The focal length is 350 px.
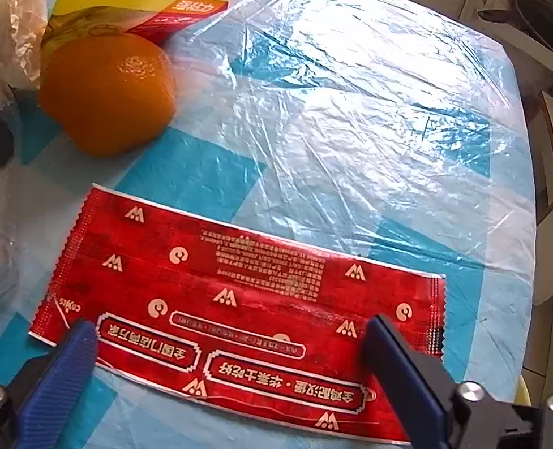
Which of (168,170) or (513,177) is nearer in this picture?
(168,170)

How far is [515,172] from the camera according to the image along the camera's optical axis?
179 millimetres

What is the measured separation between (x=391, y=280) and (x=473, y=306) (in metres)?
0.042

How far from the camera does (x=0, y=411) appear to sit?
51mm

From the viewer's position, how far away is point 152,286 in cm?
12.3

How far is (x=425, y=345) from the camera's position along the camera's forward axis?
0.122m

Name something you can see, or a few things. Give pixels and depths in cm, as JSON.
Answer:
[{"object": "blue-and-white checked cloth", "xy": [344, 120], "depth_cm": 18.1}]

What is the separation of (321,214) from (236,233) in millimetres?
38

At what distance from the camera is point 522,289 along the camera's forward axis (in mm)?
138

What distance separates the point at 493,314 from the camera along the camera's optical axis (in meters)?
0.130

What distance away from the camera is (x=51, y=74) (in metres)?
0.125

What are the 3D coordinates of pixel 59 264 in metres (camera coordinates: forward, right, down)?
(0.122, -0.088, 0.017)

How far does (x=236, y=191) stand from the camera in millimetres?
151

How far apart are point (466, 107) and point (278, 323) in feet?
0.636

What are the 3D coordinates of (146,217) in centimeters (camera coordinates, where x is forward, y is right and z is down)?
(13.8, -5.4, -0.3)

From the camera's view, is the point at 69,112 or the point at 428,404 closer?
the point at 428,404

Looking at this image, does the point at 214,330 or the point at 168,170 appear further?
the point at 168,170

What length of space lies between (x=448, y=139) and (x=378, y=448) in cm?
16.7
